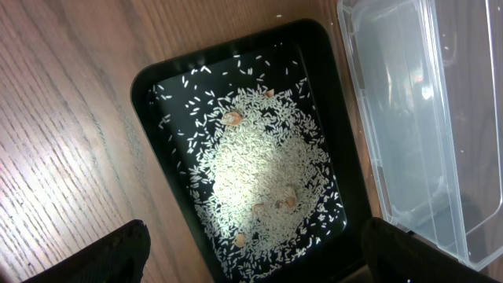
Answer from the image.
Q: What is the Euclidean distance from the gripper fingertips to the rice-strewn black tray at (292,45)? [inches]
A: 9.2 in
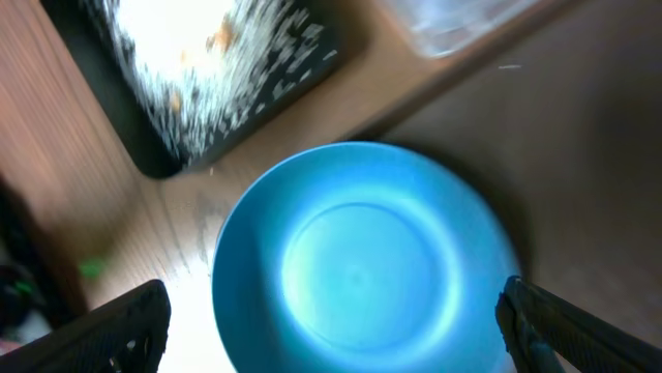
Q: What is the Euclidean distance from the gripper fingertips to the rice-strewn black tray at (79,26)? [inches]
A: 14.4 in
